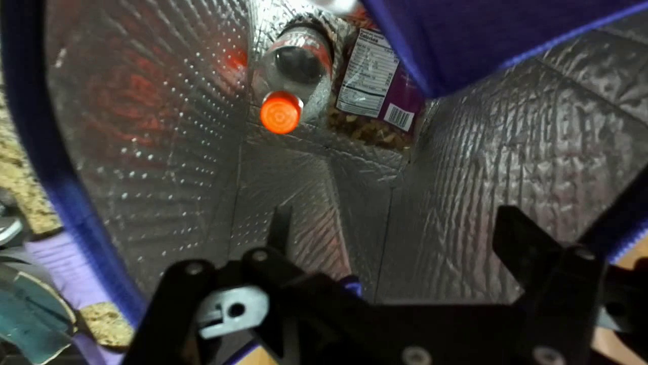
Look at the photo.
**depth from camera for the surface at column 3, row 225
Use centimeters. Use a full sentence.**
The estimated depth of the surface at column 3, row 225 from the camera is 38.9 centimeters.

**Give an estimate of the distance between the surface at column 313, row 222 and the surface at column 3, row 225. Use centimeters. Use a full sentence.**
The straight-line distance between the surface at column 313, row 222 and the surface at column 3, row 225 is 33.7 centimeters.

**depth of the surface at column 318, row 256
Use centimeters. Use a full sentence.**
The surface at column 318, row 256 sits 26.6 centimeters from the camera.

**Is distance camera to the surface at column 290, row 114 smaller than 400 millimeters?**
yes

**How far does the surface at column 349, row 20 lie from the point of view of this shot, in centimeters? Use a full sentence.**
The distance between the lens and the surface at column 349, row 20 is 42.6 centimeters.

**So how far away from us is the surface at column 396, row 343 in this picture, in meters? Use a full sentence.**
Relative to the camera, the surface at column 396, row 343 sits at a depth of 0.072 meters.

